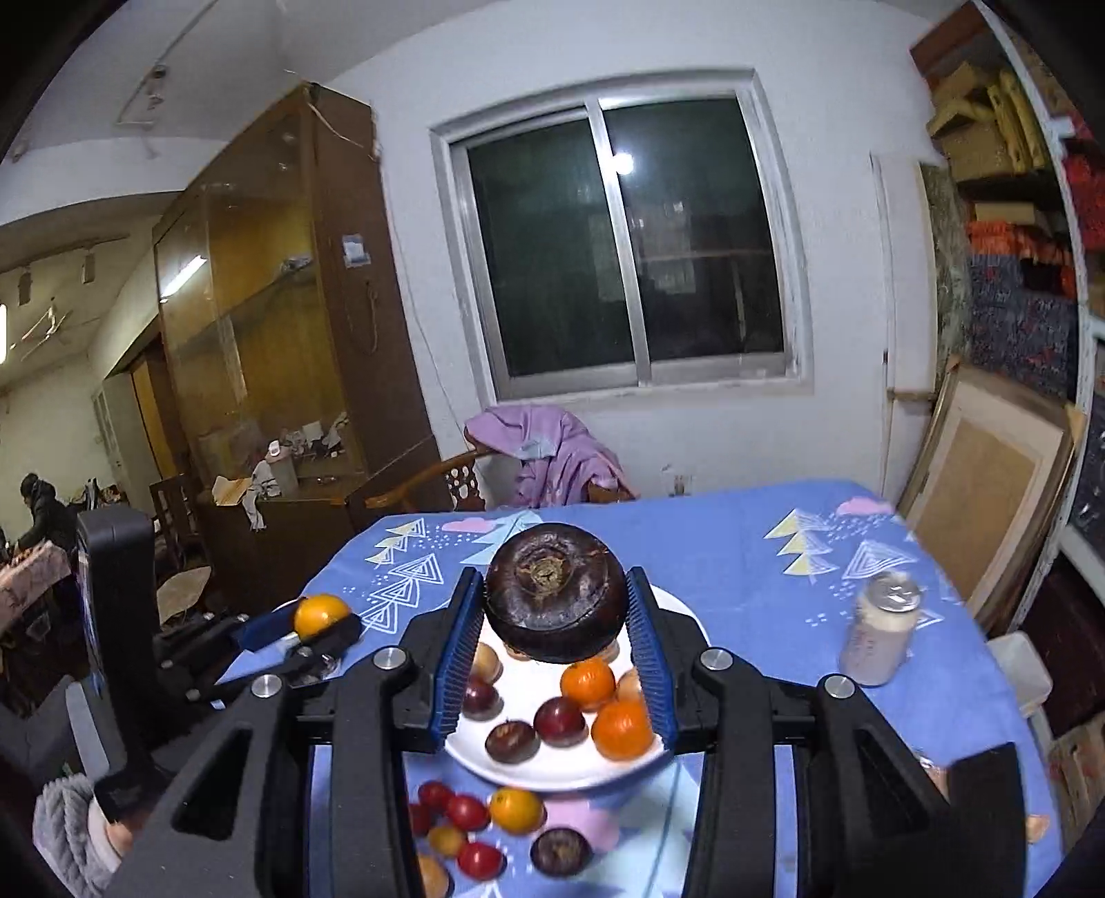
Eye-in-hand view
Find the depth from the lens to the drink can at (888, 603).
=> about 24.4 centimetres
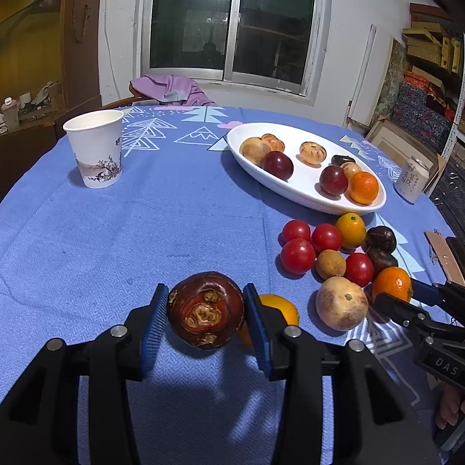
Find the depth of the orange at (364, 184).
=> about 22.7 centimetres
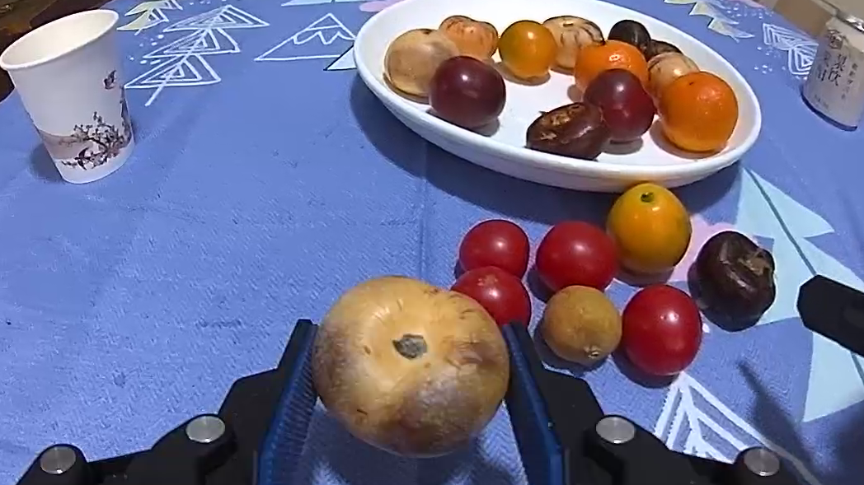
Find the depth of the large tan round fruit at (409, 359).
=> about 10.2 centimetres
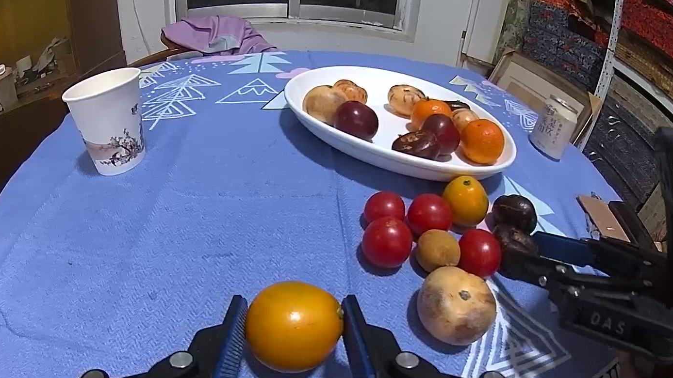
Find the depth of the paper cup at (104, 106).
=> about 18.3 centimetres
